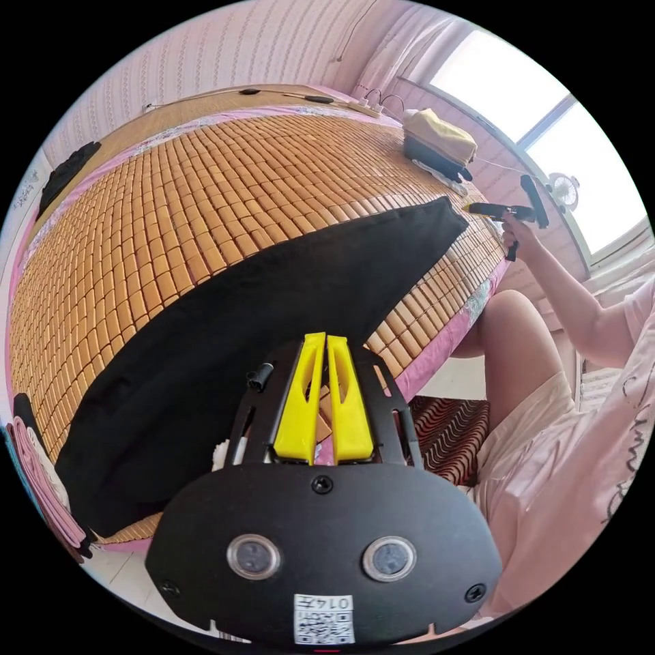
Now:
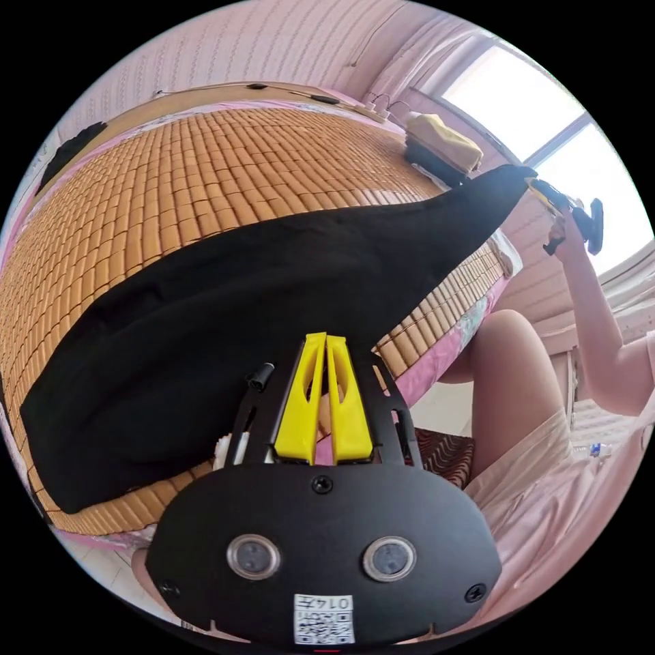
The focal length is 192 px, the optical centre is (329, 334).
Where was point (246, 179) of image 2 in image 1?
[278, 194]
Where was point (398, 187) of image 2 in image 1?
[405, 188]
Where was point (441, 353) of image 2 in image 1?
[454, 329]
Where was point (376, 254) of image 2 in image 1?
[397, 254]
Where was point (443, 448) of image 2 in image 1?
[463, 411]
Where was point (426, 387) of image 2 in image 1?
[445, 357]
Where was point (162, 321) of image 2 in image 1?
[245, 321]
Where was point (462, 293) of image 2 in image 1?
[467, 278]
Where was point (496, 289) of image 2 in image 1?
[498, 272]
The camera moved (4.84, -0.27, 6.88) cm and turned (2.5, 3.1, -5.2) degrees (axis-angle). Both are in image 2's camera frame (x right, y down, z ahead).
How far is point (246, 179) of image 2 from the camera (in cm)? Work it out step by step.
In image 1: (278, 194)
Lens distortion: too large to triangulate
Depth: about 23.5 cm
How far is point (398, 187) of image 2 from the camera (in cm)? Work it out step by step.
In image 1: (405, 188)
Lens distortion: too large to triangulate
Depth: about 37.1 cm
